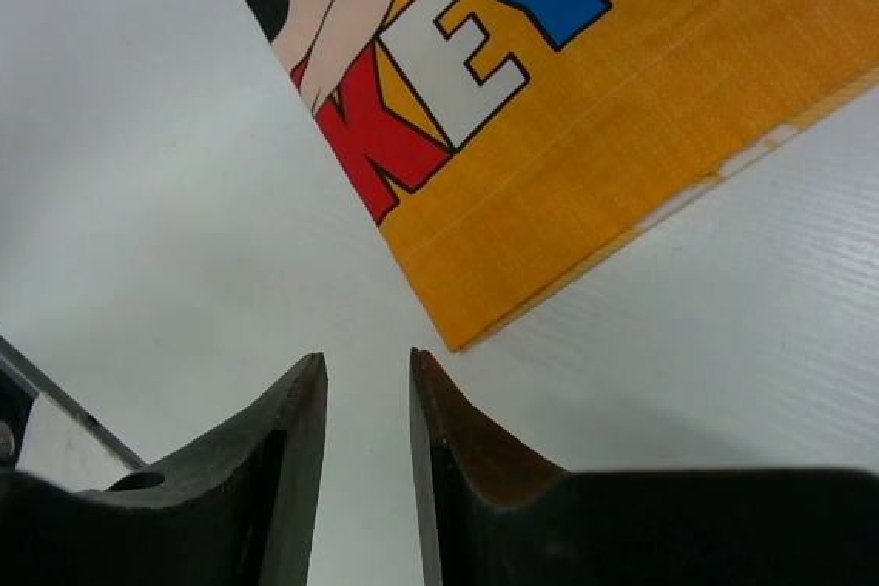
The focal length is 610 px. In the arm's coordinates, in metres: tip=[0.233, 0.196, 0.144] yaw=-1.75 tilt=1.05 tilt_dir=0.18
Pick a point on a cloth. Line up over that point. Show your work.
Cloth: pixel (528, 82)
Going straight down, the gripper lands at: (529, 349)
Gap right in the picture ≈ 0.006 m
Gap up in the picture ≈ 0.108 m
Picture right, in the arm's axes = (cos(yaw), sin(yaw)) = (cos(-1.75), sin(-1.75)) = (-0.178, -0.984)
Picture up, in the arm's axes = (-sin(yaw), cos(yaw)) = (0.984, -0.178)
Move = gap right × picture right + gap up × picture up = 0.006 × (-0.178, -0.984) + 0.108 × (0.984, -0.178) = (0.105, -0.025) m
Goal = tip + move = (0.233, 0.196) + (0.105, -0.025) = (0.338, 0.171) m
Distance to move = √(0.105² + (-0.025)²) = 0.108 m
Lined up before the move (within 0.02 m)? 0.108 ≥ 0.02, so no
